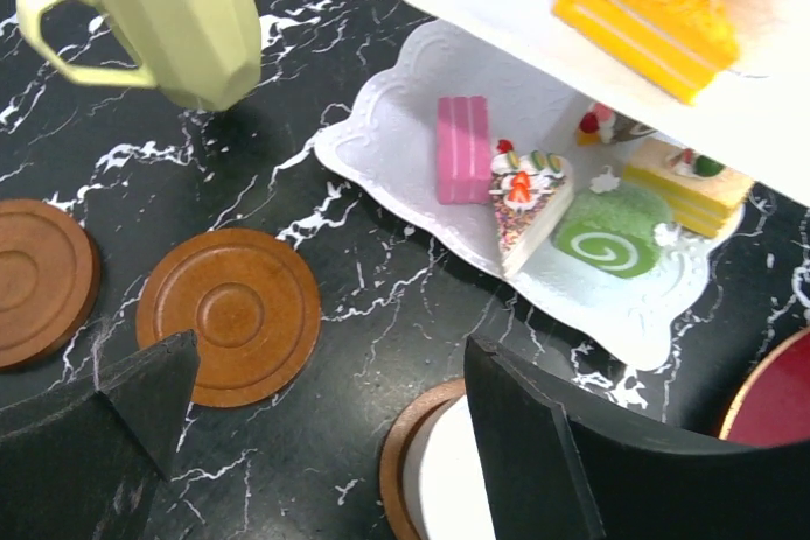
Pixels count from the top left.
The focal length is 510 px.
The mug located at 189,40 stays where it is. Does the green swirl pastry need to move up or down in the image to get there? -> up
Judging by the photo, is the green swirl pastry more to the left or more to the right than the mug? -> right
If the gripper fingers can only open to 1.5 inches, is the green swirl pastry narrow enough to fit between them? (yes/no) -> no
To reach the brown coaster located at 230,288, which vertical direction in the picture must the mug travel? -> down
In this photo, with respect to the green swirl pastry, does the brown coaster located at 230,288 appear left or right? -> left
